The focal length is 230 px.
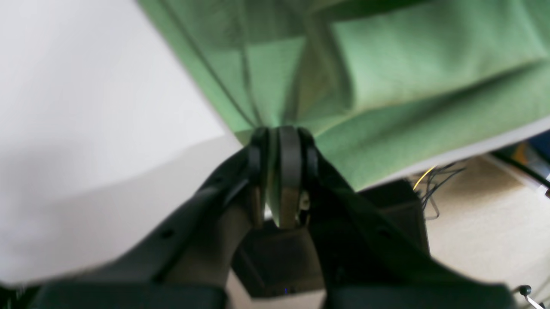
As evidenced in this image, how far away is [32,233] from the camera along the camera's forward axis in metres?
0.178

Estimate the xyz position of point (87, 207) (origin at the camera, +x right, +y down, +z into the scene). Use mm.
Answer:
(-134, 35, 161)

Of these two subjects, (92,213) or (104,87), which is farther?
(92,213)

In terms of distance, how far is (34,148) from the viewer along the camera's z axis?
0.135 metres

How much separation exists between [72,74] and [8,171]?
95 mm

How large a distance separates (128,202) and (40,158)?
55 millimetres

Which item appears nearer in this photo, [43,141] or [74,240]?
[43,141]

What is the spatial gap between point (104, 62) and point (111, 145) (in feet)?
0.158

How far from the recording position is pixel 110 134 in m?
0.131

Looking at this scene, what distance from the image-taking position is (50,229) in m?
0.176

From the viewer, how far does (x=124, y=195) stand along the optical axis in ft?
0.513

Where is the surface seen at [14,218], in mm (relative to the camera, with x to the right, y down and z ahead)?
(-198, 46, 170)

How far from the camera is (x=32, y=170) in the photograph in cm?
14.4

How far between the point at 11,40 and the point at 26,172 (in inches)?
3.54

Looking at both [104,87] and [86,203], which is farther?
[86,203]

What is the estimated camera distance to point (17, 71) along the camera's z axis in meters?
0.106

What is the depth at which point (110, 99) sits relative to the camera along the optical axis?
119 mm

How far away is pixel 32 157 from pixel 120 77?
8.6 cm

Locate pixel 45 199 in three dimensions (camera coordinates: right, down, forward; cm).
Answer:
(-16.1, 3.0, 15.8)

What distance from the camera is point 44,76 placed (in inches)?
4.30
